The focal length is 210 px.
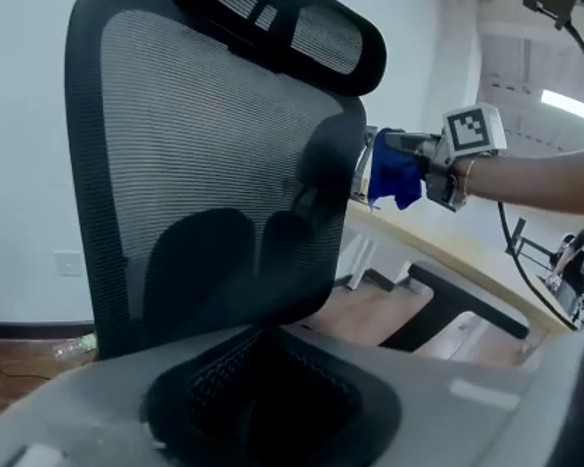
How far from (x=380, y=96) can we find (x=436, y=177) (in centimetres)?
85.4

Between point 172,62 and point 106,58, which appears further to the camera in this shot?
point 172,62

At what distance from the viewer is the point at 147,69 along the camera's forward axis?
143mm

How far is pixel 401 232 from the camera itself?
53.0 cm

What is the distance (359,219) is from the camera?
0.63 meters

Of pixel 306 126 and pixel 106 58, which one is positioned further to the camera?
pixel 306 126

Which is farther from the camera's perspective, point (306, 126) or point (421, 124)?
point (421, 124)

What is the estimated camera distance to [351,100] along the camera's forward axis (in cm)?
33.2

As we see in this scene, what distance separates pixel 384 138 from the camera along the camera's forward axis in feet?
1.20

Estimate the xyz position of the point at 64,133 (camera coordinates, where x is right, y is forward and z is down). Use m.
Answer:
(-0.566, 0.314, -0.248)

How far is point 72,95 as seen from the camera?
0.10 meters

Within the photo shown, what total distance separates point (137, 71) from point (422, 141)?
0.40 metres

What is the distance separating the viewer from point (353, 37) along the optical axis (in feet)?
0.84

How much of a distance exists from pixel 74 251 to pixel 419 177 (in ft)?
2.92

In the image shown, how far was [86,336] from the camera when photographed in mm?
530

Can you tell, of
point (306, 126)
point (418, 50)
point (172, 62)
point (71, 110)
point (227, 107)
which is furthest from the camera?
point (418, 50)

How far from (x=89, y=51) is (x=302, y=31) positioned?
0.847 ft

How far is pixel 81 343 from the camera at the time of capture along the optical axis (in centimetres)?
50.6

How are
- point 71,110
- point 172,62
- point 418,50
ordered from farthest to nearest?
point 418,50 → point 172,62 → point 71,110

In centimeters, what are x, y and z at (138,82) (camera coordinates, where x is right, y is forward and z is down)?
(-14.4, 14.2, -14.7)

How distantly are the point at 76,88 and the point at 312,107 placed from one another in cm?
29.6

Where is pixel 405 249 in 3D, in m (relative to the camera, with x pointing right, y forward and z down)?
(0.283, 0.516, 0.041)

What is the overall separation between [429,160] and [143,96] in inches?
15.78
